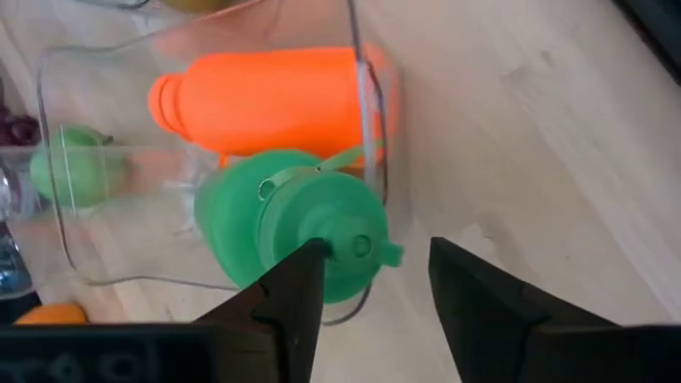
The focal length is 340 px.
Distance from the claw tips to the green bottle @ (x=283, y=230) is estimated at 30 mm.
